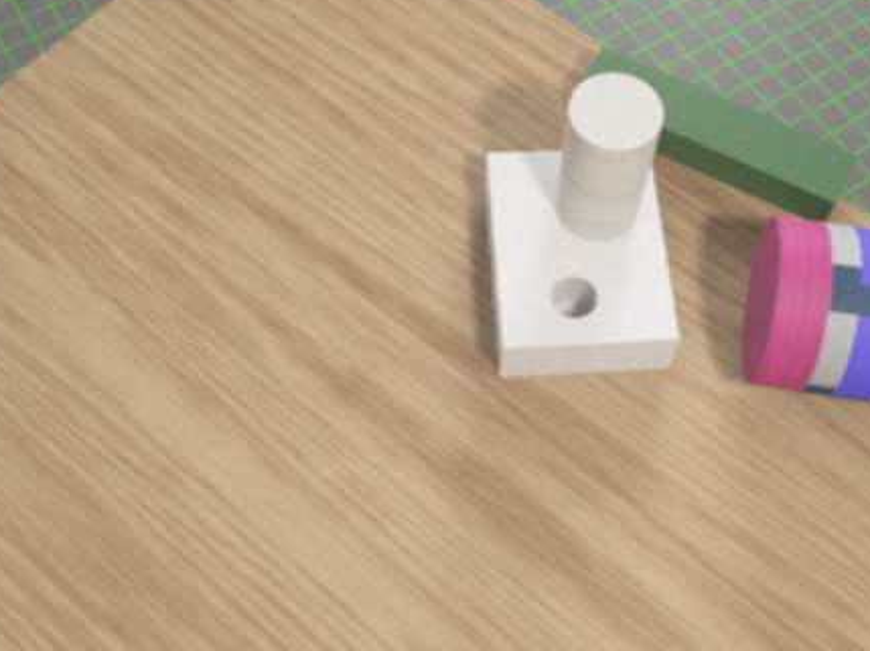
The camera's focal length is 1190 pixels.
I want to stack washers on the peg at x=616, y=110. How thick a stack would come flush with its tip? approximately 0.05 meters
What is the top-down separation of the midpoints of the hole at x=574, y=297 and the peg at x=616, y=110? approximately 0.03 meters
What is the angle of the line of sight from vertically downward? approximately 26 degrees
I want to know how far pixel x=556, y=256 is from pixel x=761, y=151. approximately 0.09 meters
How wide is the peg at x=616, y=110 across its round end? approximately 0.03 meters
